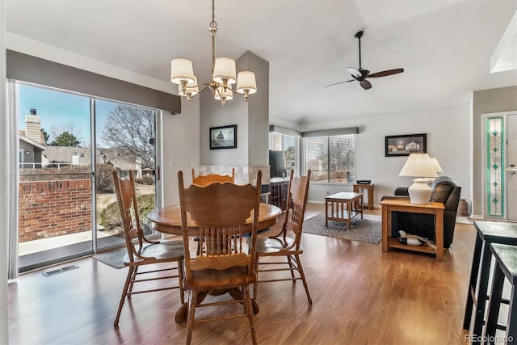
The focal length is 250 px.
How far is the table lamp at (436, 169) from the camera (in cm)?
305.6
